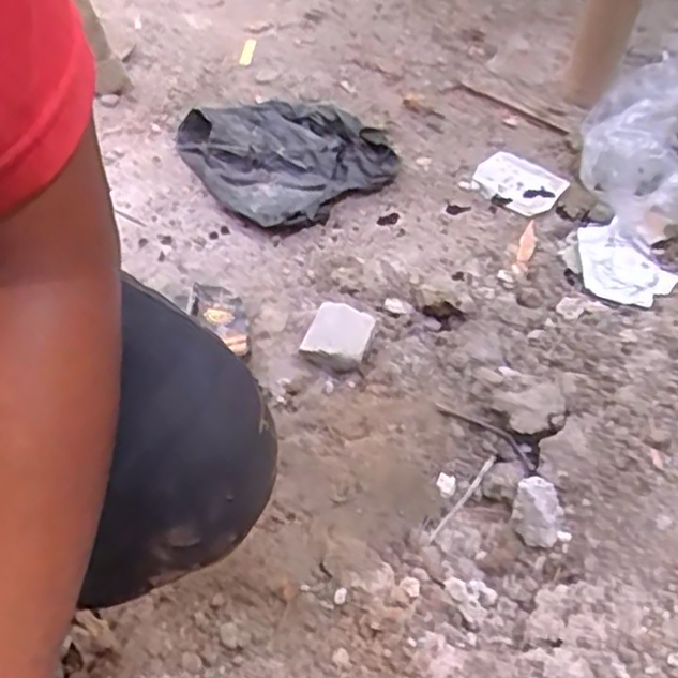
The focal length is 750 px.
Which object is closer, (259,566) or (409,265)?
(259,566)

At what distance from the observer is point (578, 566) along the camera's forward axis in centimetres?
61.5

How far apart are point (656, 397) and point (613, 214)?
280mm

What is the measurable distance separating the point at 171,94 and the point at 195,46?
11.0cm

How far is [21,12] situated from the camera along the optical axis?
242mm

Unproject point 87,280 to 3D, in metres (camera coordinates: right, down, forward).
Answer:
(-0.100, -0.024, 0.299)

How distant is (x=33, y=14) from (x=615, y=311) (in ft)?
2.25

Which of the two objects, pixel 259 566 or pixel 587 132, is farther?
pixel 587 132

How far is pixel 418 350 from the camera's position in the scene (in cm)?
76.6

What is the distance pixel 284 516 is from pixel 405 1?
0.85m

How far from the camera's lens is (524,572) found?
0.64 m

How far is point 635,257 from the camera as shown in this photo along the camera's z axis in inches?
33.61

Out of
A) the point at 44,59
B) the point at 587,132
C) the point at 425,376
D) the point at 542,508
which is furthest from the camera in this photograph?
the point at 587,132

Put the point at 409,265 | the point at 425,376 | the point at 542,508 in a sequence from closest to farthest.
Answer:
the point at 542,508
the point at 425,376
the point at 409,265

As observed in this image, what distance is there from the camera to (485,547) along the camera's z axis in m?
0.67

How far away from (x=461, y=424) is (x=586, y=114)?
543mm

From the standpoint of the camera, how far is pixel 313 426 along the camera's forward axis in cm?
69.7

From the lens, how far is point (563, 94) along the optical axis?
1025 millimetres

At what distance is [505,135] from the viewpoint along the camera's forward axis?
1.00 meters

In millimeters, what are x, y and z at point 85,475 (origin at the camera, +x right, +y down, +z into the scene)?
(-101, 54, 300)

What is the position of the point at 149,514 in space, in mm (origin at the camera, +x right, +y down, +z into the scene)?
(-88, 81, 348)

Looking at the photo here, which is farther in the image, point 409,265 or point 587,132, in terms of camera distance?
point 587,132

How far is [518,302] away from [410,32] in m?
0.51
